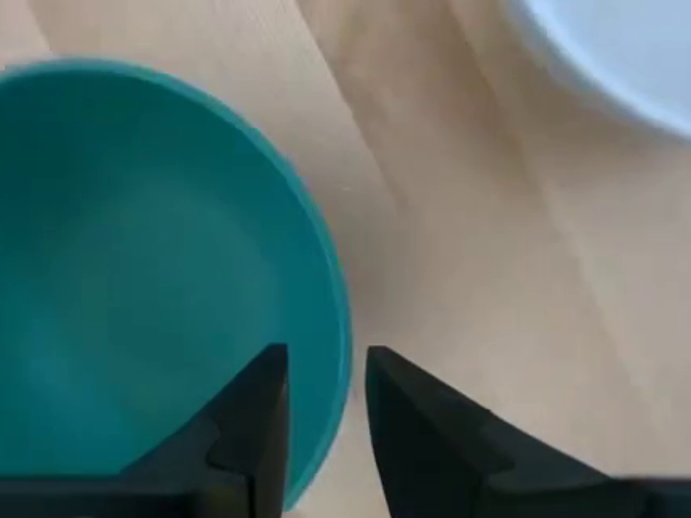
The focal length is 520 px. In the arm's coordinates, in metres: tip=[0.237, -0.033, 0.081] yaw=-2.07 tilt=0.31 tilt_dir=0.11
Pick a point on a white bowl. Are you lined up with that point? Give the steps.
White bowl: pixel (687, 63)
Where the gripper would land: (354, 307)
Gap right in the picture: about 0.108 m
Gap up in the picture: about 0.086 m
Picture right, in the arm's axes = (cos(yaw), sin(yaw)) = (cos(-2.07), sin(-2.07)) = (-0.479, -0.878)
Picture up, in the arm's axes = (-sin(yaw), cos(yaw)) = (0.878, -0.479)
Move = gap right * picture right + gap up * picture up = 0.108 * (-0.479, -0.878) + 0.086 * (0.878, -0.479) = (0.024, -0.136) m
Goal = tip + move = (0.237, -0.033) + (0.024, -0.136) = (0.261, -0.169) m
Length of the move = sqrt(0.024^2 + (-0.136)^2) = 0.138 m
Lined up (within 0.02 m)? 0.138 >= 0.02, so no
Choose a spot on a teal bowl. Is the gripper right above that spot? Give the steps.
Teal bowl: pixel (96, 253)
Where the gripper would land: (354, 307)
Gap right in the picture: about -0.096 m
Gap up in the picture: about 0.021 m
Picture right, in the arm's axes = (cos(yaw), sin(yaw)) = (cos(-2.07), sin(-2.07)) = (-0.479, -0.878)
Picture up, in the arm's axes = (-sin(yaw), cos(yaw)) = (0.878, -0.479)
Move = gap right * picture right + gap up * picture up = -0.096 * (-0.479, -0.878) + 0.021 * (0.878, -0.479) = (0.064, 0.074) m
Goal = tip + move = (0.237, -0.033) + (0.064, 0.074) = (0.301, 0.041) m
Length of the move = sqrt(0.064^2 + 0.074^2) = 0.098 m
Lined up (within 0.02 m)? 0.098 >= 0.02, so no
